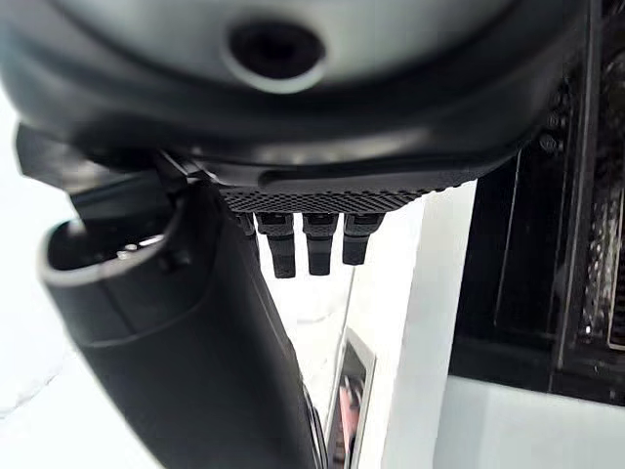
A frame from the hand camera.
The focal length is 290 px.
Q1. Compare the depth of the point at [288, 237] and the point at [455, 167]. Which is farther?
A1. The point at [288, 237].

Q2. In the actual world, the point at [425, 313] is how far from the point at [496, 407] (cm)?
A2. 12.7 cm.

Q3. The point at [425, 313] — depth (cm)?
A3. 22.0 cm.

Q4. Depth estimate for the point at [381, 217], please. In cm, please.
A4. 14.2 cm.

Q5. Roughly how much farther back than the point at [465, 73] is the point at [496, 407] (cm)?
A5. 21.4 cm.

Q6. Can you tell if the point at [527, 55] is more than 2 cm away from the camera? Reply YES or NO.
A6. YES.

